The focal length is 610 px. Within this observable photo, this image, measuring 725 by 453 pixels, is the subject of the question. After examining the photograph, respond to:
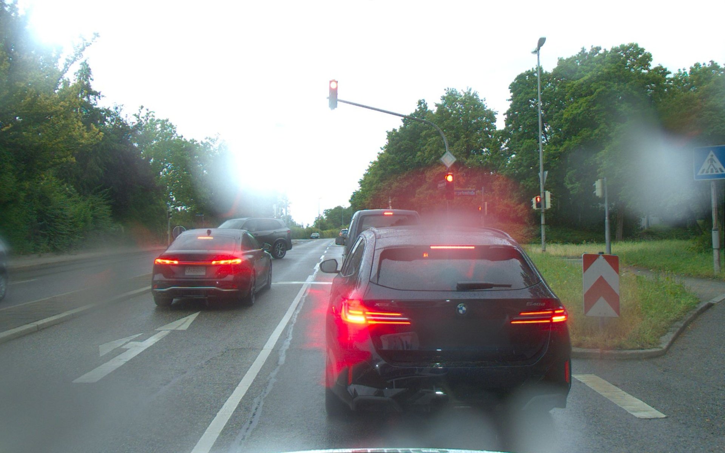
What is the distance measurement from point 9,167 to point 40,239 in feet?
16.4

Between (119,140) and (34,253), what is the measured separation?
37.5ft

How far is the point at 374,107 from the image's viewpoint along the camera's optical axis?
64.6 feet

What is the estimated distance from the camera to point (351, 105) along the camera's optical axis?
19.5 metres

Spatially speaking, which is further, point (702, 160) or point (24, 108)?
point (24, 108)

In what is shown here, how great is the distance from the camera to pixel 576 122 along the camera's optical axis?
44.7 metres

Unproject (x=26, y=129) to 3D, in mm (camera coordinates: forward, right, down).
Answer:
(27457, -15417, -4001)

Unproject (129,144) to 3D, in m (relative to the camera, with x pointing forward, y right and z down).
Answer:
(42.29, -16.55, -5.18)

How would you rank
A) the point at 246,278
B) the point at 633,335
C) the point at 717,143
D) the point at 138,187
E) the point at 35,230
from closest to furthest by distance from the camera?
1. the point at 633,335
2. the point at 246,278
3. the point at 717,143
4. the point at 35,230
5. the point at 138,187

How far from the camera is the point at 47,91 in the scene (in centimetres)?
2910

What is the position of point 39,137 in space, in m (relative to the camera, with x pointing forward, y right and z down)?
(26.65, -14.36, -3.57)

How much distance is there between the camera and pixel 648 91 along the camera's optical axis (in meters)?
43.2

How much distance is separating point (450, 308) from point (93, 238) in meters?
34.7

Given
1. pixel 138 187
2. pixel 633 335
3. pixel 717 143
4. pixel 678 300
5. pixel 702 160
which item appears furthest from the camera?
pixel 138 187

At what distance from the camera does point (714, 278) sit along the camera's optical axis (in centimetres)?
1544

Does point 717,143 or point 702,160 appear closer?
point 702,160

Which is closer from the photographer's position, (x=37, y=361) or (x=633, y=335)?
(x=37, y=361)

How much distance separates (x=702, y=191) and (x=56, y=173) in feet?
110

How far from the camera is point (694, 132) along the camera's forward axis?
1743 centimetres

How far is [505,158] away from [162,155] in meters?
39.3

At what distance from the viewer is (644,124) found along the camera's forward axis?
61.6ft

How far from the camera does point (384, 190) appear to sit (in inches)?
2589

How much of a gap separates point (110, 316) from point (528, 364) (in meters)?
8.30
